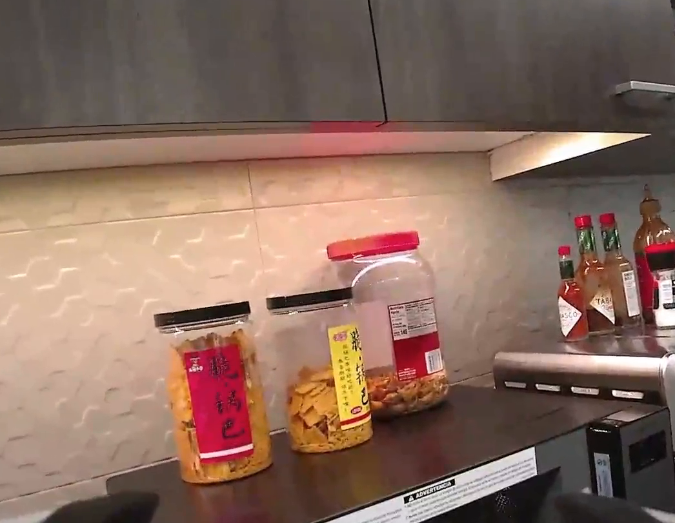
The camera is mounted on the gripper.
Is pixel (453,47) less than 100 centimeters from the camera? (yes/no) yes
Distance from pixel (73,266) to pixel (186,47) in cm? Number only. 37.6
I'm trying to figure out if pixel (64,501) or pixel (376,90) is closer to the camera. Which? pixel (376,90)
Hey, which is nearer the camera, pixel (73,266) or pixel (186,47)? pixel (186,47)
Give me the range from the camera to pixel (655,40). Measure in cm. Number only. 73.6
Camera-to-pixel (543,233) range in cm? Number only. 109.8
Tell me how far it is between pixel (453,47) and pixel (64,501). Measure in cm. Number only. 64.6
